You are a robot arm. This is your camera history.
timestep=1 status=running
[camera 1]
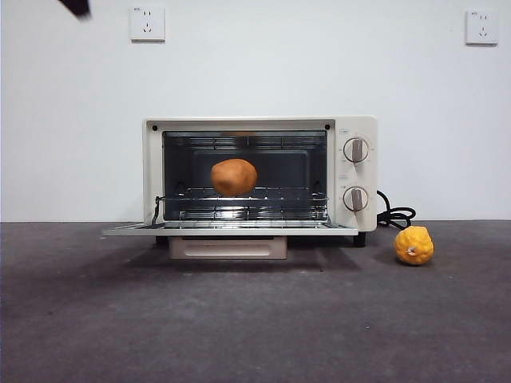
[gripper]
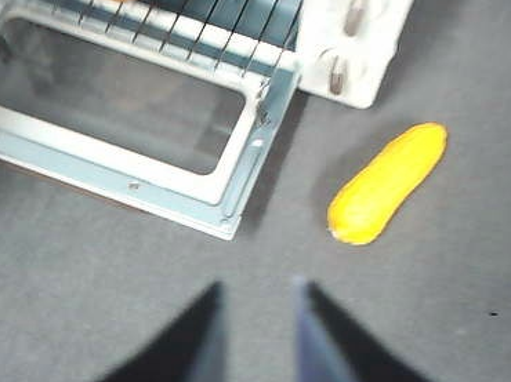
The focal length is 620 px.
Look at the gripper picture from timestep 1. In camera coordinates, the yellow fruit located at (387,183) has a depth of 489 mm.
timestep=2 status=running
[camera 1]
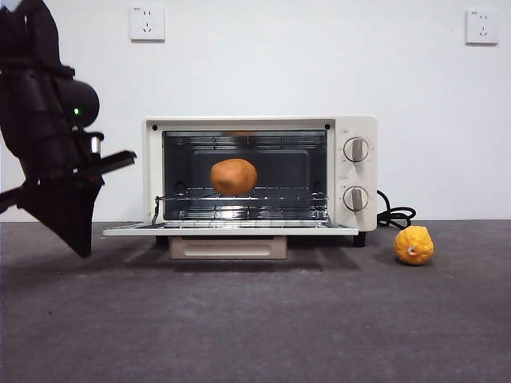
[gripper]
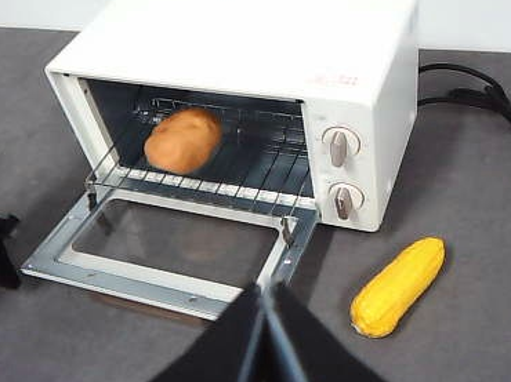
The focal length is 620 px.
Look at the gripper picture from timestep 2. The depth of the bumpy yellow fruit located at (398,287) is 600 mm.
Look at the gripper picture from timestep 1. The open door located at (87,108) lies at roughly 553 mm from the camera.
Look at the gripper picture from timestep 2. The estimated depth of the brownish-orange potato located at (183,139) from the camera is 666 mm.
